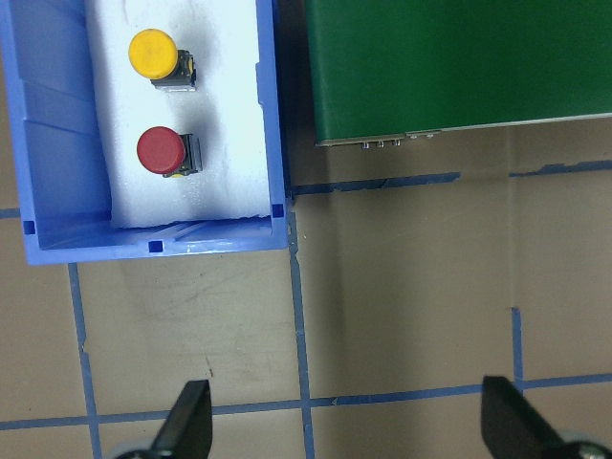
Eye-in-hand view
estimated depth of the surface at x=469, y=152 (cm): 47.4
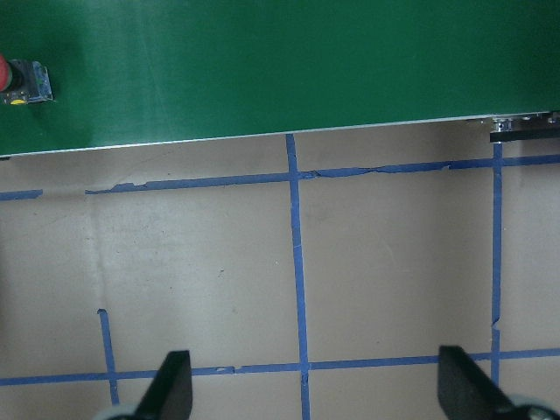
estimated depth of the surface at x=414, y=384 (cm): 51.7
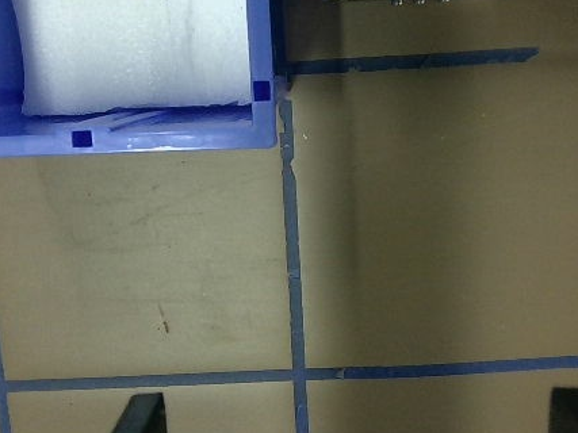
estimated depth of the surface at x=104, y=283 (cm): 49.6
